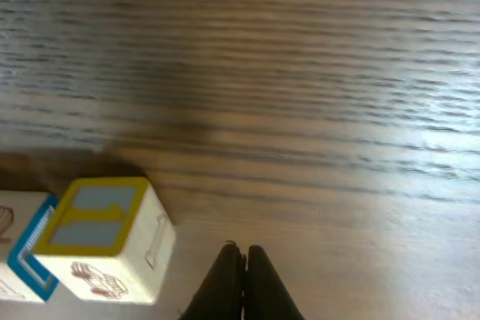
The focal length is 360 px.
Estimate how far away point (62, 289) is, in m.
0.19
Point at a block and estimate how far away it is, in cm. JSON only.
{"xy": [107, 239], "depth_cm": 10.7}
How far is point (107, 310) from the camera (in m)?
0.20
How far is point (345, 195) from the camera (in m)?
0.12
